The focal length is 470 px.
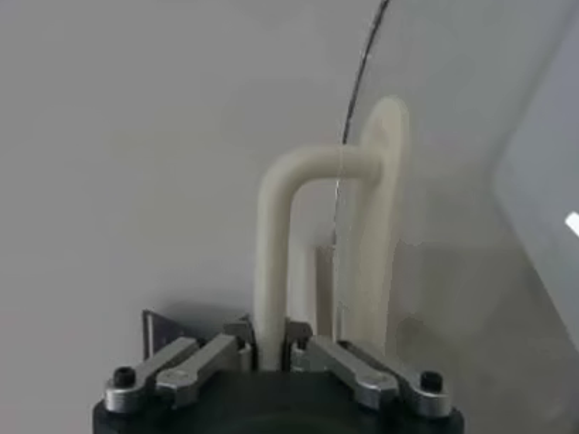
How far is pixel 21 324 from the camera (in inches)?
26.05

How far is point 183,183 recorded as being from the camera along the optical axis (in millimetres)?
610

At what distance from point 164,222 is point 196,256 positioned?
2.65 inches

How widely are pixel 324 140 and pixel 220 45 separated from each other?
16.6 cm

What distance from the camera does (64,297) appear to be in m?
0.653

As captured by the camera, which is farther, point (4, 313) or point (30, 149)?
point (4, 313)

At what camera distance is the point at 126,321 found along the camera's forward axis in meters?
0.678

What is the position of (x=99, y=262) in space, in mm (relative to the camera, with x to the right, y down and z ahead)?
(-270, 64, 638)

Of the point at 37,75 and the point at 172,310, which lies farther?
the point at 172,310

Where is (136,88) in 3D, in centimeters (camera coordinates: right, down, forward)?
(-18.1, -15.2, 53.3)

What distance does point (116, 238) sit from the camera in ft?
2.061

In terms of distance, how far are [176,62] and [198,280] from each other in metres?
0.310

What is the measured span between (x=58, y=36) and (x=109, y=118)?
0.349 feet

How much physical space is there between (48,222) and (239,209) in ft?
0.857

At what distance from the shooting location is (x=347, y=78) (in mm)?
518

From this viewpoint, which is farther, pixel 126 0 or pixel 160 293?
pixel 160 293

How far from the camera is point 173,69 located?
1.700 feet

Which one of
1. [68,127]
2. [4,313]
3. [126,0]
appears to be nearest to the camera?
[126,0]

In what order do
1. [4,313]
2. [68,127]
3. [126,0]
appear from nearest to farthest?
[126,0] → [68,127] → [4,313]

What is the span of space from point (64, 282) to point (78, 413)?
228 millimetres

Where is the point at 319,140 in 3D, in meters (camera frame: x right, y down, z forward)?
(0.034, -0.092, 0.570)

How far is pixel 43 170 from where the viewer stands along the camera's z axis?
0.572 m

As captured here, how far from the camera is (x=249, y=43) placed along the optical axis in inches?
19.54
